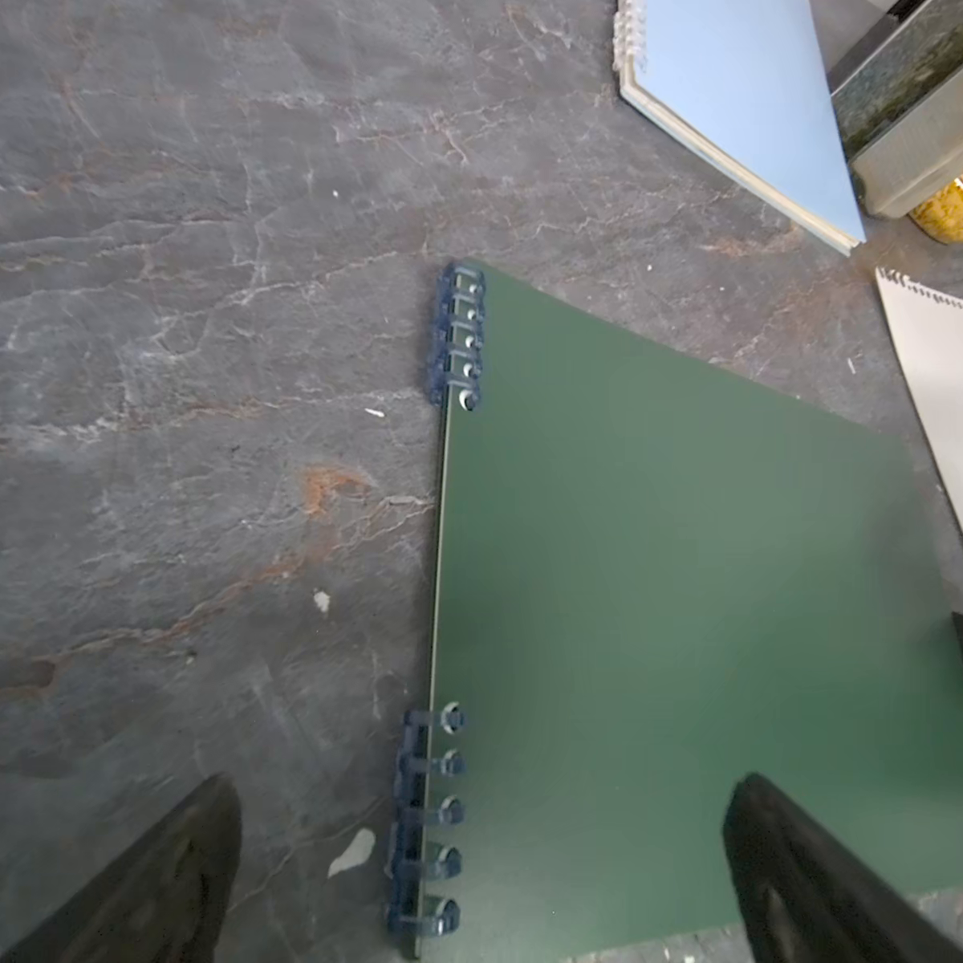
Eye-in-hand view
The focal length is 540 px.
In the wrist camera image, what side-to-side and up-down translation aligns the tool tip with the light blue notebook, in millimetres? Right 136 mm / up 149 mm.
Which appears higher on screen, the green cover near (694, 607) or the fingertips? The green cover near (694, 607).
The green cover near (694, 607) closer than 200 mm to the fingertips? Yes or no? Yes.
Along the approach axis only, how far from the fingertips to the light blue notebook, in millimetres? 323 mm.
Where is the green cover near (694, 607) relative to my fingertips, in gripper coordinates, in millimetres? Right 73 mm / down 34 mm / forward 91 mm.
